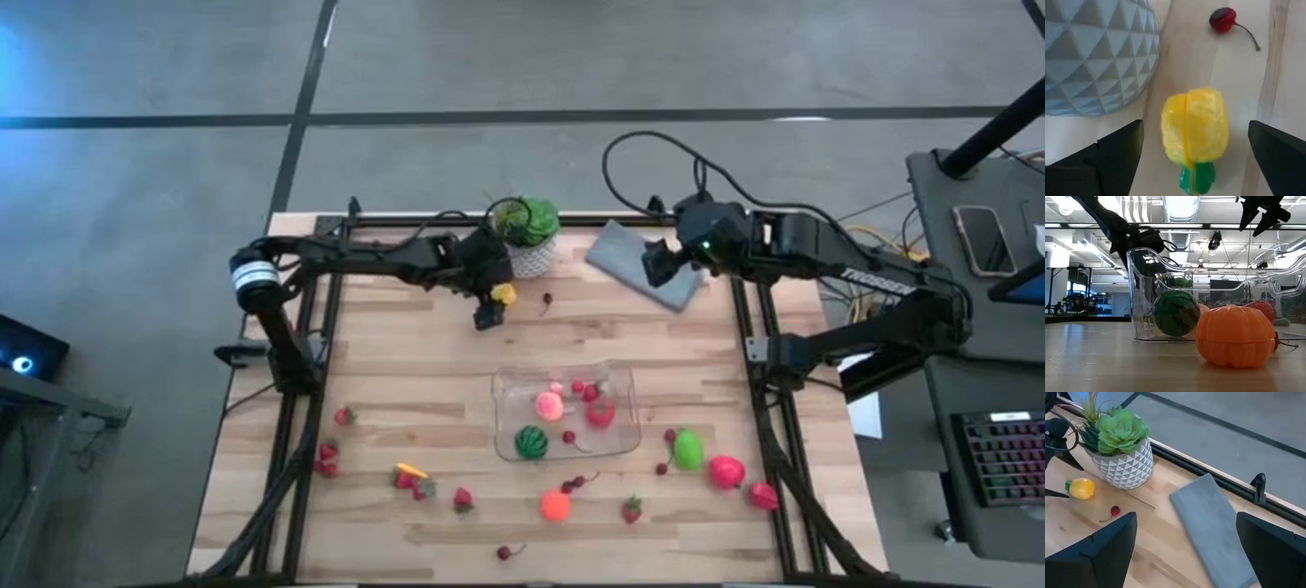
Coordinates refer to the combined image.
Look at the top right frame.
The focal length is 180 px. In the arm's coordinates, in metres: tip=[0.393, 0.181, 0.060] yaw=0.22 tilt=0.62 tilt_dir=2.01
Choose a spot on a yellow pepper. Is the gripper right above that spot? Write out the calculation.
Yellow pepper: at (1194, 131)
Going straight down, the gripper lands at: (1197, 128)
Offset right in the image ~ -0.002 m
Offset up in the image ~ -0.002 m
Image right, in the arm's axes = (cos(yaw), sin(yaw)) = (cos(0.22), sin(0.22)) = (0.976, 0.218)
Image up, in the arm's axes = (-sin(yaw), cos(yaw)) = (-0.218, 0.976)
Move = offset right * image right + offset up * image up = -0.002 * (0.976, 0.218) + (-0.002) * (-0.218, 0.976) = (-0.002, -0.002) m
Goal = tip + move = (0.393, 0.181) + (-0.002, -0.002) = (0.391, 0.179) m
Length of the move = sqrt((-0.002)**2 + (-0.002)**2) = 0.003 m
Lined up (within 0.02 m)? 0.003 < 0.02, so yes
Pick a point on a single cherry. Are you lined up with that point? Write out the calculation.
Single cherry: at (1223, 20)
Going straight down, the gripper lands at: (1197, 128)
Offset right in the image ~ 0.022 m
Offset up in the image ~ 0.091 m
Image right, in the arm's axes = (cos(yaw), sin(yaw)) = (cos(0.22), sin(0.22)) = (0.976, 0.218)
Image up, in the arm's axes = (-sin(yaw), cos(yaw)) = (-0.218, 0.976)
Move = offset right * image right + offset up * image up = 0.022 * (0.976, 0.218) + 0.091 * (-0.218, 0.976) = (0.002, 0.094) m
Goal = tip + move = (0.393, 0.181) + (0.002, 0.094) = (0.395, 0.275) m
Length of the move = sqrt(0.002**2 + 0.094**2) = 0.094 m
Lined up (within 0.02 m)? 0.094 >= 0.02, so no
